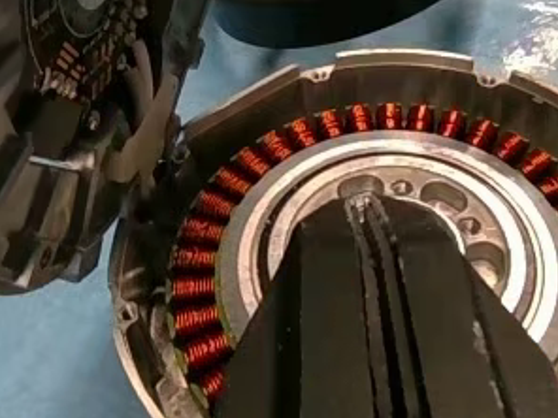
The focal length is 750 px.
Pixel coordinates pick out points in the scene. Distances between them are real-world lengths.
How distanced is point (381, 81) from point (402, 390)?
0.093m

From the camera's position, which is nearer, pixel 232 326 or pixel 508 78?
pixel 232 326

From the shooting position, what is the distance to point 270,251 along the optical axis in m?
0.128

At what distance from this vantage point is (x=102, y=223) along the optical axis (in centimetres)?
11.7

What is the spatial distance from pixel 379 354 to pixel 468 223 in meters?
0.064

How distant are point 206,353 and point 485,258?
0.049m

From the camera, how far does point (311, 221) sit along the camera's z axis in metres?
0.088

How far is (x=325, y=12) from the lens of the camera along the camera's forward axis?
0.590 feet

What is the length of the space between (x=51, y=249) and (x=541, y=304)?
0.073m

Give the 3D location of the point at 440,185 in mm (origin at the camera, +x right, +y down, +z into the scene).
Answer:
(29, -4, 133)

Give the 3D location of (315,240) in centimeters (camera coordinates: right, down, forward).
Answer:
(0.4, 0.3, 8.3)

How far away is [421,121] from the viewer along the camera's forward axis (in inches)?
5.72

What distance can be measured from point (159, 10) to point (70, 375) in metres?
0.074

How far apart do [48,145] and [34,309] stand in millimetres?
73

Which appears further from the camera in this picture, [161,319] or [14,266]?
[161,319]

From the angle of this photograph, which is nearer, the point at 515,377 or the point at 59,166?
the point at 515,377

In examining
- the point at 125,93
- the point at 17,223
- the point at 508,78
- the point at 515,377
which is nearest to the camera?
the point at 515,377

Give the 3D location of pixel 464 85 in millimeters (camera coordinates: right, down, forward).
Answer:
(37, -25, 147)

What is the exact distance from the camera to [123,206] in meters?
0.124

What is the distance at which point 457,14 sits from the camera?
207 millimetres

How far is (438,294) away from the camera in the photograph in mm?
75

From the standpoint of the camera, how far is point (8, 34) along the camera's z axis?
0.078 metres

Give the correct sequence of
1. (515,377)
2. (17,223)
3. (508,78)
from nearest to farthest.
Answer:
(515,377) < (17,223) < (508,78)
